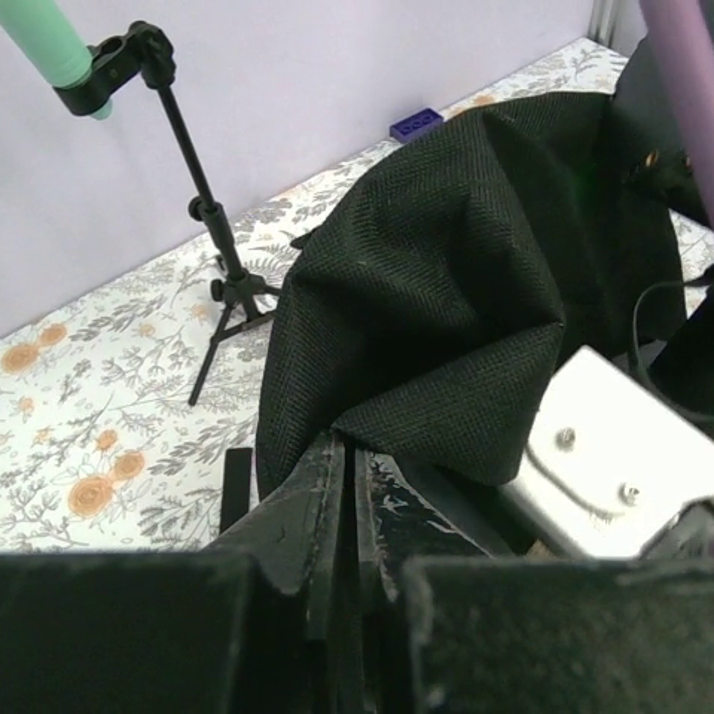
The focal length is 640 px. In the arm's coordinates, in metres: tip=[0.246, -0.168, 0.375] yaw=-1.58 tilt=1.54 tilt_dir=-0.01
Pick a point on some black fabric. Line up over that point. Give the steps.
Black fabric: at (478, 264)
Going straight down, the gripper lands at: (352, 444)
Error right in the image ≈ 0.031 m
Error up in the image ≈ 0.027 m
Image right, in the arm's axes = (cos(yaw), sin(yaw)) = (cos(-1.58), sin(-1.58)) = (-0.009, -1.000)
Image up, in the arm's axes = (-sin(yaw), cos(yaw)) = (1.000, -0.009)
Move = error right · image right + error up · image up = 0.031 · (-0.009, -1.000) + 0.027 · (1.000, -0.009) = (0.027, -0.031) m
New position = tip + move = (0.246, -0.168) + (0.027, -0.031) = (0.273, -0.199) m
Length of the move = √(0.027² + (-0.031)²) = 0.041 m
Lined up before the move (within 0.02 m)? 0.041 ≥ 0.02, so no
